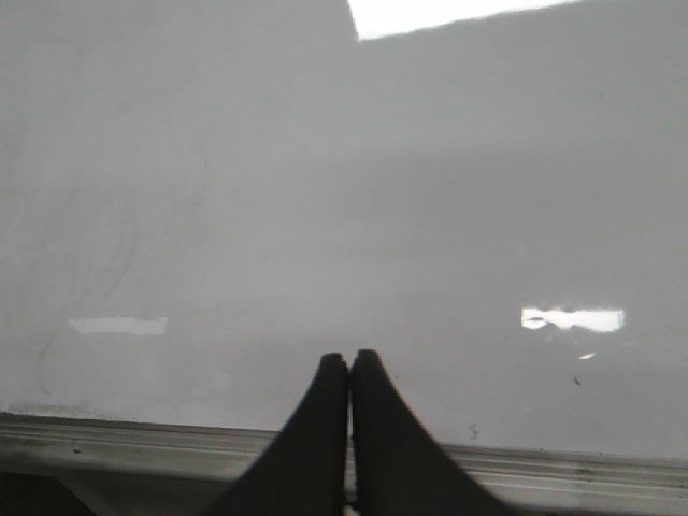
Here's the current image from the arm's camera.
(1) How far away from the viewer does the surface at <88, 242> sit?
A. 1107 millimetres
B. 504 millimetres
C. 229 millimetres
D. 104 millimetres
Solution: C
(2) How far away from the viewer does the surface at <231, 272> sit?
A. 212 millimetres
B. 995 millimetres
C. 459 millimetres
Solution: A
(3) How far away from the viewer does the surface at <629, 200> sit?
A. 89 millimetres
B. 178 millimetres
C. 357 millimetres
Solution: B
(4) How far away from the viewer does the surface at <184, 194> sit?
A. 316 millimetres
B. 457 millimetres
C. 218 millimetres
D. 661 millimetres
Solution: C
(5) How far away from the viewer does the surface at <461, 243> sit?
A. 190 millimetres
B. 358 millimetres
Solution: A
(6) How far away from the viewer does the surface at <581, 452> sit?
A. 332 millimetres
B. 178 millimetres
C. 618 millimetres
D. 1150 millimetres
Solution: B
